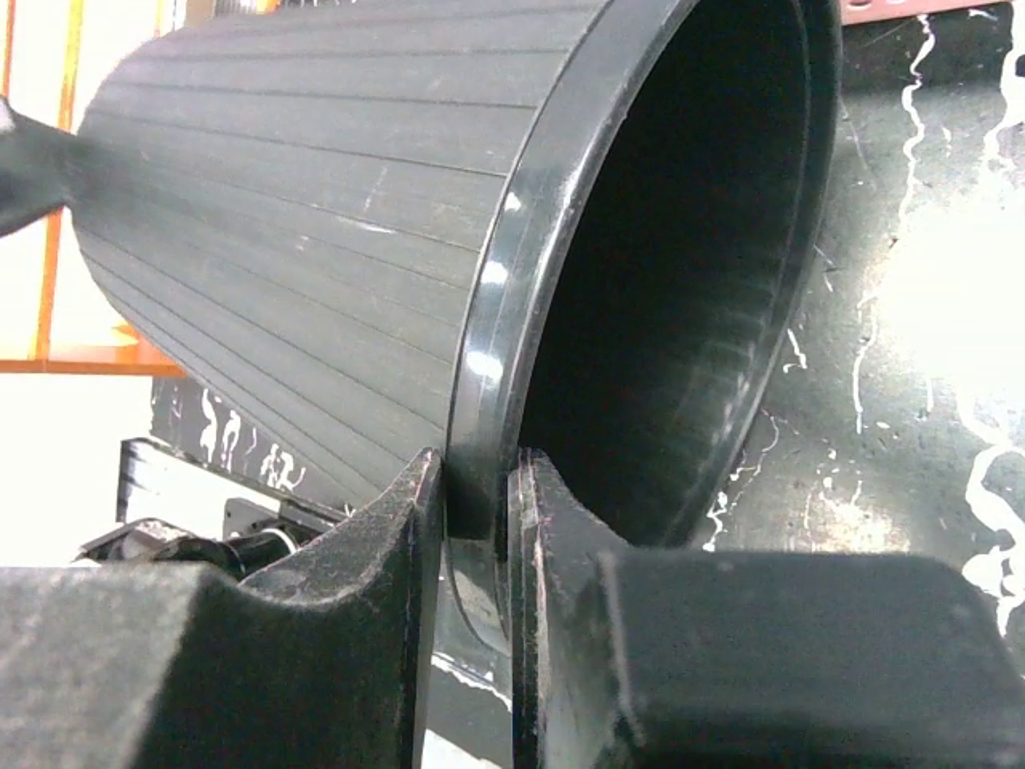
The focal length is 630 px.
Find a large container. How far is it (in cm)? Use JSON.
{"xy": [474, 228], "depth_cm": 13.1}
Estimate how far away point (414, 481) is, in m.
0.116
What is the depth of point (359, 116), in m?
0.158
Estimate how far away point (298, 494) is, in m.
0.528
